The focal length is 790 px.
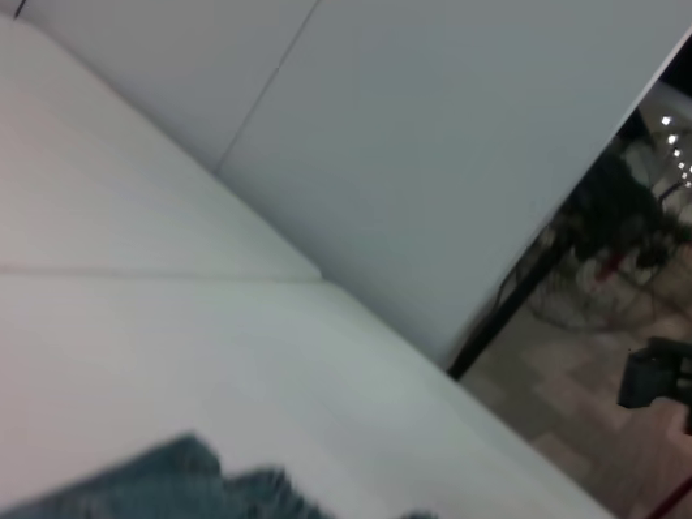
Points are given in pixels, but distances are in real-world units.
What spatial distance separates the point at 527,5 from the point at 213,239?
0.420m

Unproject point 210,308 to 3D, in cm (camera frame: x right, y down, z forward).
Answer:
(-10.8, 3.9, 63.2)

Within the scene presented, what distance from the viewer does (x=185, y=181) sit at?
885 millimetres

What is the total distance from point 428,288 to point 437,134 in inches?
6.91

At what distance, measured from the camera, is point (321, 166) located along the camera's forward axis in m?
0.964

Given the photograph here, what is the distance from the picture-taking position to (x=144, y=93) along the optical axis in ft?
3.492

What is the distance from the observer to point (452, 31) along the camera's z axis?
895 mm

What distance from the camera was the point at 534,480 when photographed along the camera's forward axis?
0.724m

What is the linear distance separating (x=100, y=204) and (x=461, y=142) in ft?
1.329

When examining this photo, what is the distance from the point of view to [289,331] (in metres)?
0.686

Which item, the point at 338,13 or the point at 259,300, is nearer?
the point at 259,300

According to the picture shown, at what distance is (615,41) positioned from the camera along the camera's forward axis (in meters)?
0.829

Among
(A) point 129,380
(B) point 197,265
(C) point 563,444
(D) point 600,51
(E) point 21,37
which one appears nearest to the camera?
(A) point 129,380

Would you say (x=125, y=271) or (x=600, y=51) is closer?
(x=125, y=271)

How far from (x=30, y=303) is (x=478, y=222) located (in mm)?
528

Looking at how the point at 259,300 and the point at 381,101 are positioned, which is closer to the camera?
the point at 259,300

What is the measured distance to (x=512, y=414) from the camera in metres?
3.156

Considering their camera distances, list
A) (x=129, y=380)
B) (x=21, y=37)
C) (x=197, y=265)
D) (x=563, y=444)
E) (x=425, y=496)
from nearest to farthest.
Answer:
(x=129, y=380) → (x=425, y=496) → (x=197, y=265) → (x=21, y=37) → (x=563, y=444)

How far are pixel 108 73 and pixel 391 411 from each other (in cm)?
66.5

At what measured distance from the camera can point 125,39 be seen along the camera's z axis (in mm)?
1069

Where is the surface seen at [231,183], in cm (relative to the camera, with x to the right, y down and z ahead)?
(-14.7, -9.8, 101.8)

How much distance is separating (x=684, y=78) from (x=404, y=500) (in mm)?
4973

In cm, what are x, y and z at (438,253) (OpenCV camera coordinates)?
(10.5, -0.7, 90.3)
